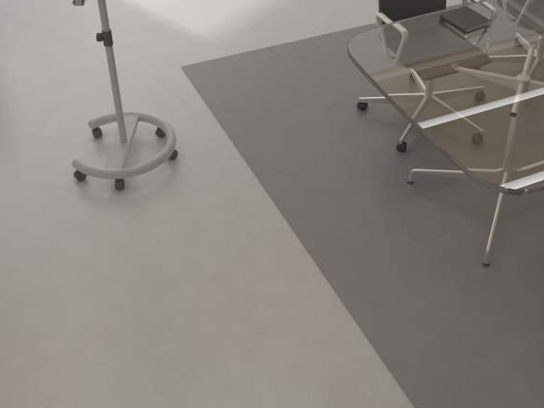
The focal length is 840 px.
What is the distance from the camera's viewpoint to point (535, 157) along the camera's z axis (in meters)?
3.08

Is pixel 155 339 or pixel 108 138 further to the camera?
pixel 108 138

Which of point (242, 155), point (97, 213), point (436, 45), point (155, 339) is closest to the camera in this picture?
point (155, 339)

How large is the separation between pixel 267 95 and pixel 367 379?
204cm

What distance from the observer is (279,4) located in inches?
223

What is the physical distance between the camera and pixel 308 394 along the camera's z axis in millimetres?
3194

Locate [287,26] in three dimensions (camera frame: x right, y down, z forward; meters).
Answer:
(0.10, -1.16, 5.42)

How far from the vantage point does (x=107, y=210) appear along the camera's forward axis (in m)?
4.04

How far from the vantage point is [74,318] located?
3.53m

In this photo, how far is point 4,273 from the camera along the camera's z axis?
3.74 meters

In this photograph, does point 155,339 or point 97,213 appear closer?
point 155,339

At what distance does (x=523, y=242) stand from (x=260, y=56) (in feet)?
6.95

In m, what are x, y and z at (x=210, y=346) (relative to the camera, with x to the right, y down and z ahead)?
(-0.24, 0.56, 3.39)

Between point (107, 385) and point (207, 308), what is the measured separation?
1.68 feet

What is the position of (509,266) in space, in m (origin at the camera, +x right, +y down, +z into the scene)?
(1.05, 0.28, 3.66)

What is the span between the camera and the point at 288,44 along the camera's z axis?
5.22 metres

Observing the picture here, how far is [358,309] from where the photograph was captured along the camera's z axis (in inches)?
138

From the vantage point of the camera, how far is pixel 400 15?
4351mm

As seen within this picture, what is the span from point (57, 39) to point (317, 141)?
197 centimetres

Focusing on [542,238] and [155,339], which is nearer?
[155,339]

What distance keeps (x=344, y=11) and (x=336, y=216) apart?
212 cm

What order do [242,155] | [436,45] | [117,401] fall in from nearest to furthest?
[117,401] < [436,45] < [242,155]

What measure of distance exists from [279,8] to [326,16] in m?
0.34
